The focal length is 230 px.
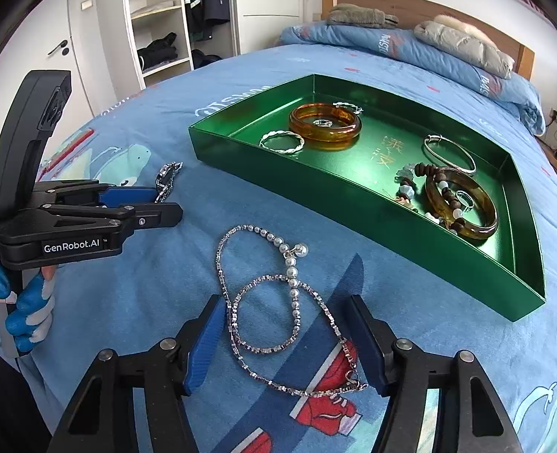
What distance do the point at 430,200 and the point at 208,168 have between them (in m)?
0.187

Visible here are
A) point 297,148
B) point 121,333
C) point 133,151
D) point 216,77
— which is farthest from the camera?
point 216,77

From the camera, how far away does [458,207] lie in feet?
0.403

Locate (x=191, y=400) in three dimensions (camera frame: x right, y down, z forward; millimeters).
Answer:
(-45, 87, 85)

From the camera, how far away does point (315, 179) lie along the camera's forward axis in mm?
132

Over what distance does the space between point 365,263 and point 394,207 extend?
0.036m

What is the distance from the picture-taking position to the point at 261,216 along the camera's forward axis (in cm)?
15.1

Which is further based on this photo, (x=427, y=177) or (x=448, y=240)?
(x=427, y=177)

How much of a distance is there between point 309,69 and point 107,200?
1.629 ft

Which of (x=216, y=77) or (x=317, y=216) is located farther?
(x=216, y=77)

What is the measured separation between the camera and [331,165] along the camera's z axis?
0.595ft

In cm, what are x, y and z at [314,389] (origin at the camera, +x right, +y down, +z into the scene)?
(1.6, 7.5, 8.6)

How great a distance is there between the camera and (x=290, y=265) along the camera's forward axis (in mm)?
122

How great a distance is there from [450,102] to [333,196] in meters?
0.562

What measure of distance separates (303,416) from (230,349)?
0.050 m

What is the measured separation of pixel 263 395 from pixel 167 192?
17.3 centimetres

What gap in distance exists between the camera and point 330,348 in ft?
0.317

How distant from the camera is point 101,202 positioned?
15.0 cm

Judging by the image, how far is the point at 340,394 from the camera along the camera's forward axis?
8.3 centimetres

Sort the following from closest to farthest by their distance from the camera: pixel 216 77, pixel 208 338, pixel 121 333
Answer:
1. pixel 208 338
2. pixel 121 333
3. pixel 216 77

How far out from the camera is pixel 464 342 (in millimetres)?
85

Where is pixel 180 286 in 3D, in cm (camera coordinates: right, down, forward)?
(-5.9, 3.6, 12.6)

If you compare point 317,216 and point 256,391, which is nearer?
point 256,391
